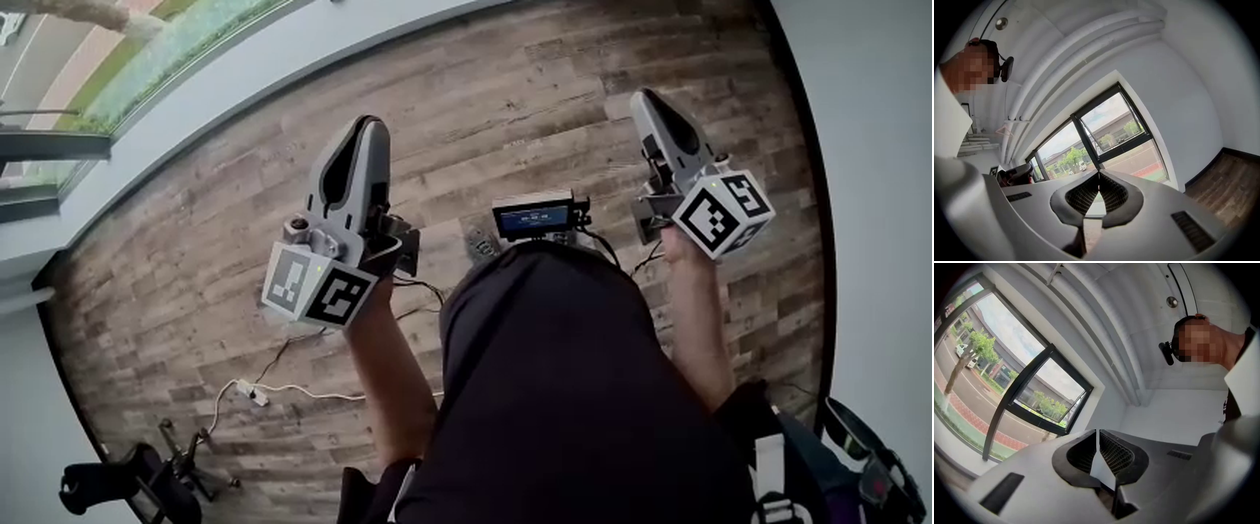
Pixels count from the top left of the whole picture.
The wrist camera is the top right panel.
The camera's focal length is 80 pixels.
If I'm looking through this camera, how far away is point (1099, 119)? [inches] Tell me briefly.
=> The depth of point (1099, 119) is 50in.
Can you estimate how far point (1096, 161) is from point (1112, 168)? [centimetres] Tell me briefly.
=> The distance of point (1112, 168) from point (1096, 161) is about 30cm.
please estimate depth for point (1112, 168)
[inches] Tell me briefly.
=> Measured from the camera, point (1112, 168) is 47in away.
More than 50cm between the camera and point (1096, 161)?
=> Yes
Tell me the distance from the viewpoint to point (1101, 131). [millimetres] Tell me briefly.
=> In this image, the depth of point (1101, 131) is roughly 1316mm.
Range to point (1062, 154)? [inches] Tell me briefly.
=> Along the camera's viewing axis, point (1062, 154) is 60in out.
